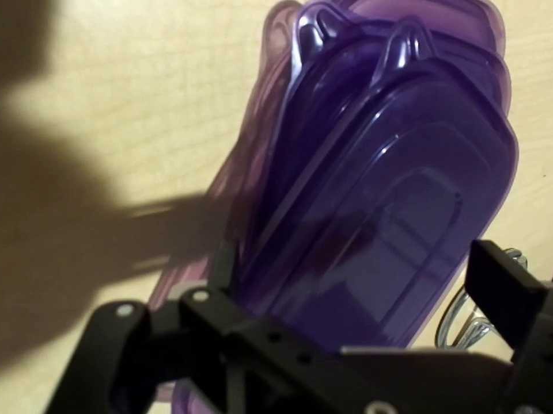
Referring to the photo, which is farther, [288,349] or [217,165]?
[217,165]

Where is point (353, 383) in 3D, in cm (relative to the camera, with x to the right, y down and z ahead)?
(1.4, 3.1, 7.5)

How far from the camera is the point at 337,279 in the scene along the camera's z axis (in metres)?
0.233

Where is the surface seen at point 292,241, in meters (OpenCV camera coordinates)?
(0.008, 0.016, 0.203)

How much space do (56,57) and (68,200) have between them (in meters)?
0.051

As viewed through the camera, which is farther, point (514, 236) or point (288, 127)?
point (514, 236)

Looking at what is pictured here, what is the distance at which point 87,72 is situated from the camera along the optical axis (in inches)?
5.53

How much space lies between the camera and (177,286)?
0.397 feet

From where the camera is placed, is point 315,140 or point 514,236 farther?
point 514,236

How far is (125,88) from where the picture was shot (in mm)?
149

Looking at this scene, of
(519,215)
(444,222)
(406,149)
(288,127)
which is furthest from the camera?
(519,215)

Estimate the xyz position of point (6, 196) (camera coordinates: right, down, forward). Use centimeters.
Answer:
(-9.3, -0.4, 14.5)

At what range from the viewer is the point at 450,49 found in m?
0.212

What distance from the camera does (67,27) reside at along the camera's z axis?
0.131 meters

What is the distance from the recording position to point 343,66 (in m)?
0.183

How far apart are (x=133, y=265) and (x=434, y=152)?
16.1 centimetres

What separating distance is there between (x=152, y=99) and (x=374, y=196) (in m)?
0.118

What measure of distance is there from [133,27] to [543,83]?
30.0 centimetres

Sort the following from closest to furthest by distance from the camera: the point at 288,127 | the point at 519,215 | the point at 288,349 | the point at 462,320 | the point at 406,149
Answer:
the point at 288,349
the point at 288,127
the point at 406,149
the point at 519,215
the point at 462,320

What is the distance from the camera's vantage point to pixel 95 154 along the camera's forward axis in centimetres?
15.5

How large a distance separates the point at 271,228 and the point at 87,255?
0.261ft

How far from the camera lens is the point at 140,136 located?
0.528 feet

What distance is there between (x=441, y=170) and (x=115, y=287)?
17.8cm
